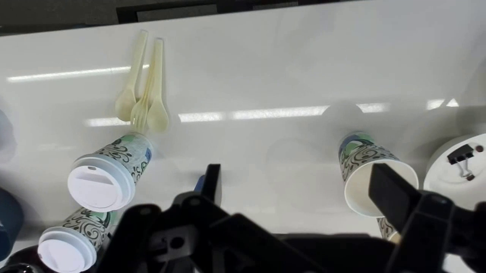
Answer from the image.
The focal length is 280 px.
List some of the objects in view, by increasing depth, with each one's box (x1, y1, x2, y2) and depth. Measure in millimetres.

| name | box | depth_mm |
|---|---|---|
| patterned paper cup | [68, 133, 153, 212] | 366 |
| patterned paper cup | [338, 132, 419, 217] | 367 |
| patterned paper cup | [38, 208, 114, 273] | 429 |
| white round container | [424, 134, 486, 209] | 446 |
| white plastic fork | [115, 30, 148, 121] | 455 |
| white plastic fork | [130, 50, 155, 134] | 459 |
| dark blue cup | [0, 188, 24, 261] | 551 |

